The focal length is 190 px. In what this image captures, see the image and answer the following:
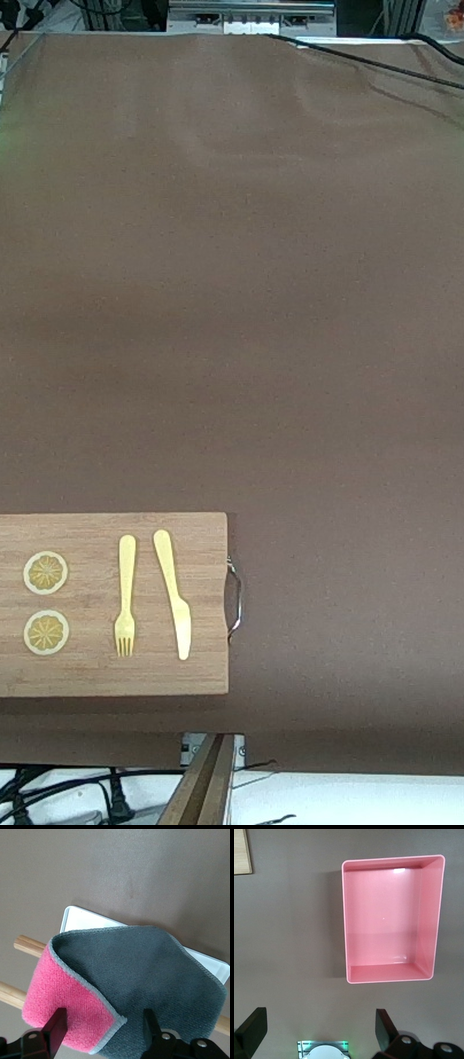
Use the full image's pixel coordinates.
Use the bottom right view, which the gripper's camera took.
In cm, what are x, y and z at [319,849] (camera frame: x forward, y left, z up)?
(51.0, 8.2, 26.5)

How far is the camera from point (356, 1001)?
2.147ft

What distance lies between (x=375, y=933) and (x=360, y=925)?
0.176ft

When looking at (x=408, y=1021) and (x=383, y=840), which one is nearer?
(x=383, y=840)

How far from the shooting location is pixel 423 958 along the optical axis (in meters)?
0.564

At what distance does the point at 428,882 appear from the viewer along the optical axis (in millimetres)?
510

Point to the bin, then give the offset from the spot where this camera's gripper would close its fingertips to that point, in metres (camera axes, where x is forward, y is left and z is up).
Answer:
[386,915], offset (0.410, -0.136, 0.147)

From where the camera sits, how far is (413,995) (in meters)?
0.659

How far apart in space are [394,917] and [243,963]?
20.01 inches

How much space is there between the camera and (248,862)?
19.49 inches

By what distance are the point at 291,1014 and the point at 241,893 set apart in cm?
44.0

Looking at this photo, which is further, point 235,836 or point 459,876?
point 459,876

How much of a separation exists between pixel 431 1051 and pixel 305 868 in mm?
528

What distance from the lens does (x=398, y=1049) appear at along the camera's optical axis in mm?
98

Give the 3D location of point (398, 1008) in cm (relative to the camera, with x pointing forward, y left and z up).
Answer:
(67.2, -17.4, -23.2)

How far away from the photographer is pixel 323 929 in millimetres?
575

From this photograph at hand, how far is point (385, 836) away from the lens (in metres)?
0.513

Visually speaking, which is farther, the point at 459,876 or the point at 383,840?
the point at 459,876
